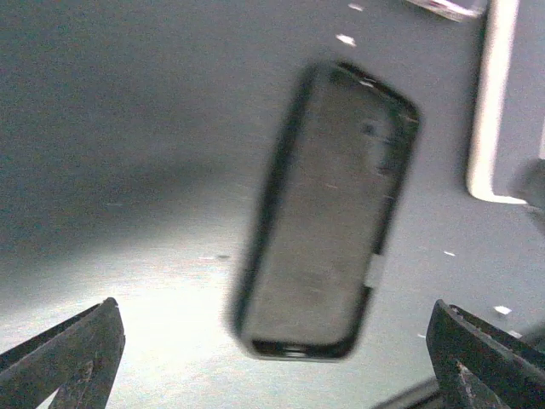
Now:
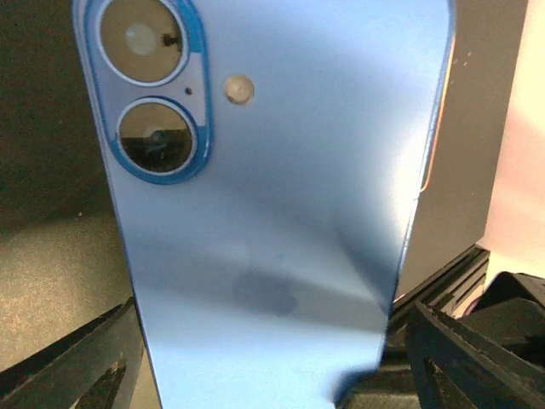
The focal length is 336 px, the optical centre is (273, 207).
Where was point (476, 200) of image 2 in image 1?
out of view
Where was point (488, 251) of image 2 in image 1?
out of view
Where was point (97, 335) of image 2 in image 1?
on the gripper
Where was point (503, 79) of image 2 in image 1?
out of view
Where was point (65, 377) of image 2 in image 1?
on the gripper
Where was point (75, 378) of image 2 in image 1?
on the gripper
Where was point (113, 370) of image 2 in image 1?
on the gripper
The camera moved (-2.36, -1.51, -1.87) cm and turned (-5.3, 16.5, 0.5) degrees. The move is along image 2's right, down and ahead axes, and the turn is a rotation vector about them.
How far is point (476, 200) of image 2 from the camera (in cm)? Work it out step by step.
Match in image 1: out of view, so can't triangulate
Depth ≈ 50.1 cm
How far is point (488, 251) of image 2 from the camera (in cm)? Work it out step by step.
Match in image 1: out of view, so can't triangulate
Depth ≈ 63.1 cm
